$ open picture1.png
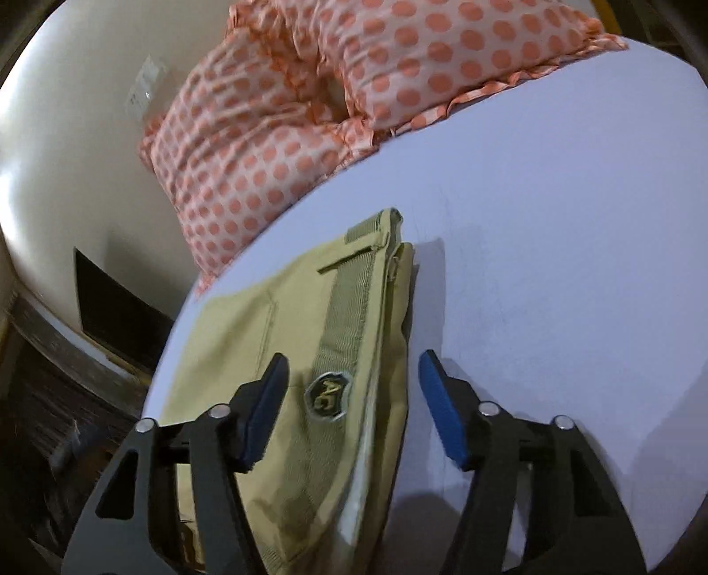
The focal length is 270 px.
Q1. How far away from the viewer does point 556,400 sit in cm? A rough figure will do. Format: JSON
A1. {"estimate_cm": 8}

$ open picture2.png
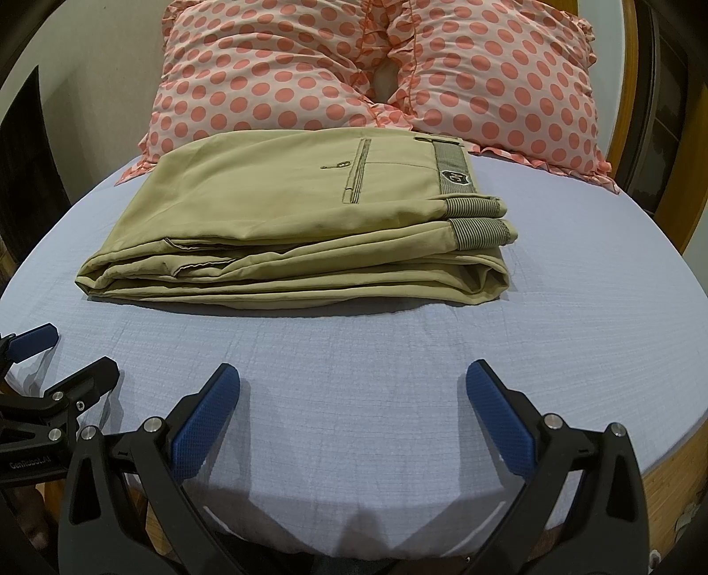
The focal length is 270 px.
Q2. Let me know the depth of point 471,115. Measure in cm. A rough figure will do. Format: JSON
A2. {"estimate_cm": 31}

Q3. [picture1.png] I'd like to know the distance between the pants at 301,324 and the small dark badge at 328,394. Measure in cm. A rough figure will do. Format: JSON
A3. {"estimate_cm": 6}

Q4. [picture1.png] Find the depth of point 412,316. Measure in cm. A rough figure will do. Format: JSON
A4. {"estimate_cm": 15}

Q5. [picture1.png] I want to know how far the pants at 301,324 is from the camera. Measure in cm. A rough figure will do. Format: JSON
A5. {"estimate_cm": 16}

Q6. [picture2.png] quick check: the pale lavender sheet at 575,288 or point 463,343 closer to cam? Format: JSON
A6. {"estimate": "point 463,343"}

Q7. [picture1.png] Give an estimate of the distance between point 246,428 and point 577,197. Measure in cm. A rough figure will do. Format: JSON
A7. {"estimate_cm": 19}

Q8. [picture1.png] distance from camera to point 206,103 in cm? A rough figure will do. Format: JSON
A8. {"estimate_cm": 37}

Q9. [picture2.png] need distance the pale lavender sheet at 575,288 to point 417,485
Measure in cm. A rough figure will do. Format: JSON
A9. {"estimate_cm": 17}

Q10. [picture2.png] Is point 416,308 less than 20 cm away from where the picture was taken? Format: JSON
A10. {"estimate": true}

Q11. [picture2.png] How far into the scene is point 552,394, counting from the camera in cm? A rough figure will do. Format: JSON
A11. {"estimate_cm": 10}

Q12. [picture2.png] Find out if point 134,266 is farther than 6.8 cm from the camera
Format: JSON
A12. {"estimate": true}

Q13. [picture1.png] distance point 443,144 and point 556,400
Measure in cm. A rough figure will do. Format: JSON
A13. {"estimate_cm": 24}

